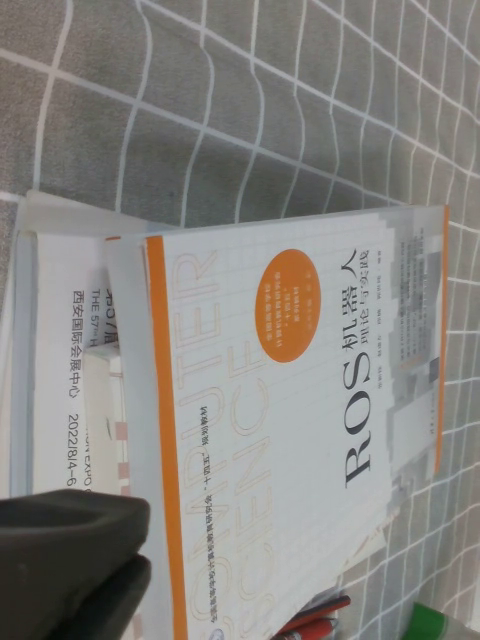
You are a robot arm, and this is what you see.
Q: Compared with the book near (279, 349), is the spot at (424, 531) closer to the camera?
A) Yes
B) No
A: B)
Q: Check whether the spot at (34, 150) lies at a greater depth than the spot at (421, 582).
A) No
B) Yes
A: A)
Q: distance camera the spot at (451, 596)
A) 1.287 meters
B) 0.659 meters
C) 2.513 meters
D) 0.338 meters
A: B)
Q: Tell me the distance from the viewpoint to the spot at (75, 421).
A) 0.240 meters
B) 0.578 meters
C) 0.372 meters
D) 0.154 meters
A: A)
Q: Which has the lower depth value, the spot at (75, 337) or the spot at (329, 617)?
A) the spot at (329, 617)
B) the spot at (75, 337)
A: B)
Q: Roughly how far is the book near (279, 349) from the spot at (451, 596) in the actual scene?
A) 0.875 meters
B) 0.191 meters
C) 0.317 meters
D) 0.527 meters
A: D)
